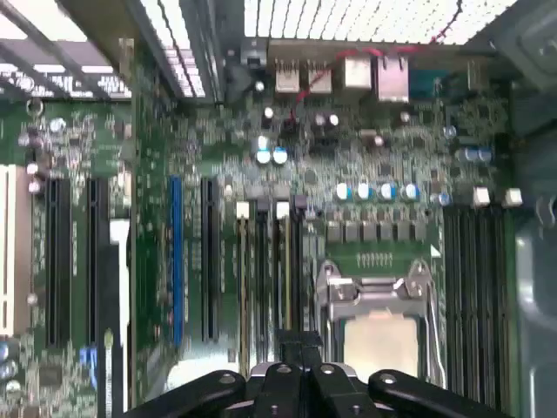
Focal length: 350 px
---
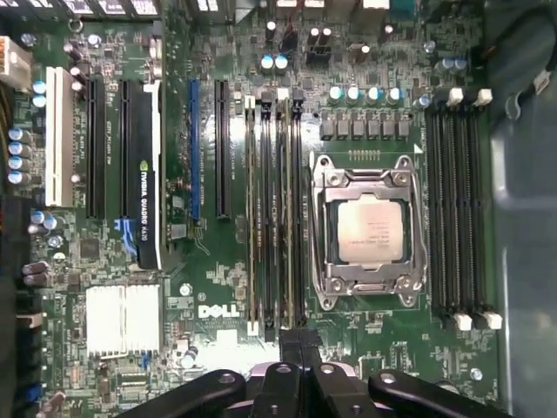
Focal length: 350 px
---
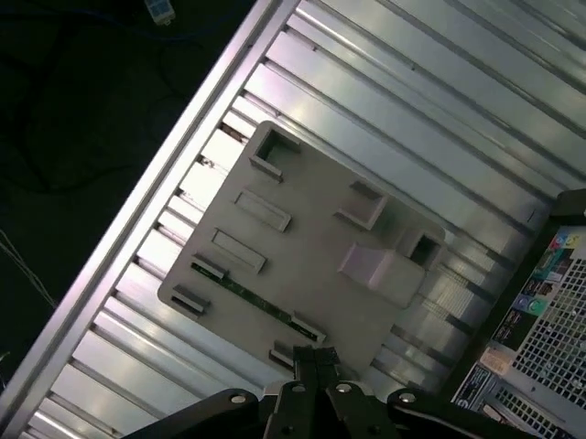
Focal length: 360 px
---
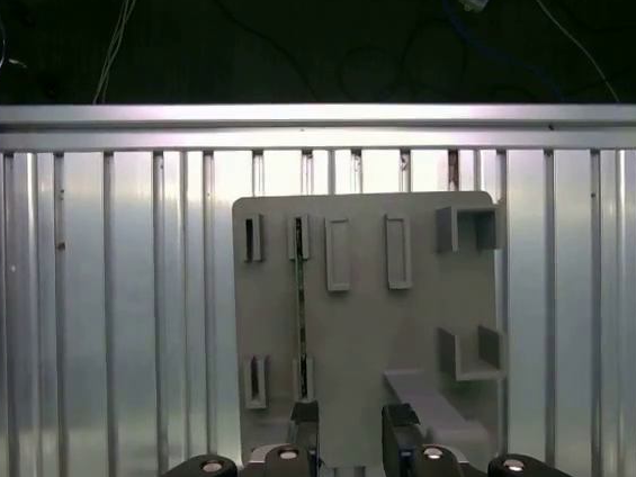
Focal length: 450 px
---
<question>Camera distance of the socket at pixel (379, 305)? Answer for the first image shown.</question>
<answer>About 7.7 inches</answer>
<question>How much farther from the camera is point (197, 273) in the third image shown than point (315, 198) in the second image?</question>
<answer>4.9 inches</answer>
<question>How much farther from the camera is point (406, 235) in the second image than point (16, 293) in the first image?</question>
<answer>2.3 inches</answer>
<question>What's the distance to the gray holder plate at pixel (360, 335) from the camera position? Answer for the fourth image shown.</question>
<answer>About 13.8 inches</answer>
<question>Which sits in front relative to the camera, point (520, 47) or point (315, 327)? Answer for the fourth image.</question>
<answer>Point (315, 327)</answer>
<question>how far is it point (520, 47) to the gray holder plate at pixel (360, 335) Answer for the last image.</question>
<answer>About 45.8 inches</answer>
